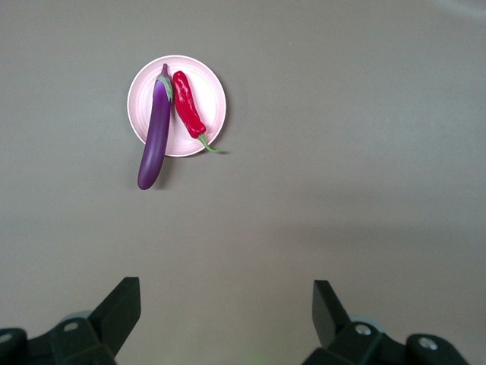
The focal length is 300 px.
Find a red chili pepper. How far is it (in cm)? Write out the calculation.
Location: (186, 109)
Edge pixels: (173, 75), (207, 149)
Size in pixels = √((207 − 173)² + (149 − 75)²) = 81 px
Physical size ≈ 16.0 cm
Depth = focal length × physical size ÷ size in pixels = 300 × 16.0 ÷ 81 = 59.3 cm
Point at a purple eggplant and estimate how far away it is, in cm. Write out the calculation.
Location: (162, 96)
Edge pixels: (147, 188), (167, 74)
Size in pixels = √((167 − 147)² + (188 − 74)²) = 116 px
Physical size ≈ 23.1 cm
Depth = focal length × physical size ÷ size in pixels = 300 × 23.1 ÷ 116 = 59.7 cm
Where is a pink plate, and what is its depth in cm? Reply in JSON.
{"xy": [208, 93], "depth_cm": 60.3}
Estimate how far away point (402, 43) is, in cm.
59.2
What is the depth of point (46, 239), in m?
0.647
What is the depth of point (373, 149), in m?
0.615
